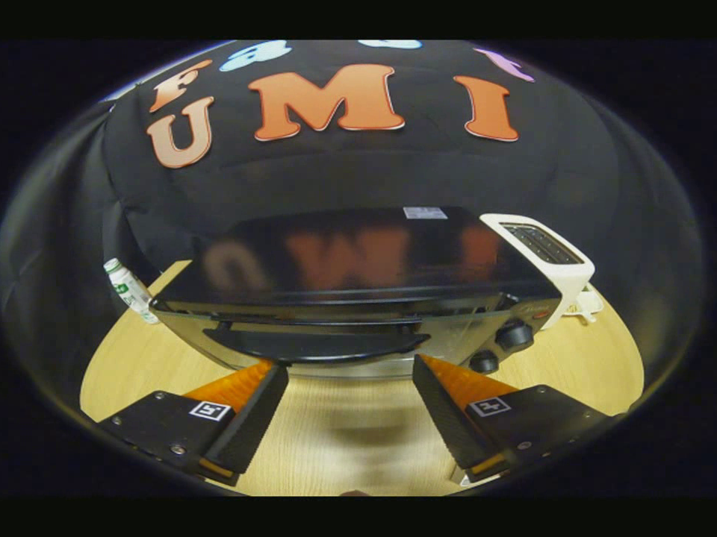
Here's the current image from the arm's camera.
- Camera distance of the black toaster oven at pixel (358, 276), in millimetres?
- 197 millimetres
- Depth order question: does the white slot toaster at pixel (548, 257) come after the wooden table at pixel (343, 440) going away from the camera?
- Yes
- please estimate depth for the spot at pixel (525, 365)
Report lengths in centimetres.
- 26.9 centimetres
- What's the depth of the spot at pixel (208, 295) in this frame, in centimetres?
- 18.4 centimetres
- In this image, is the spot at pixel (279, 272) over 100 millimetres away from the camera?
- Yes
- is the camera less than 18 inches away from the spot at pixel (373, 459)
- Yes
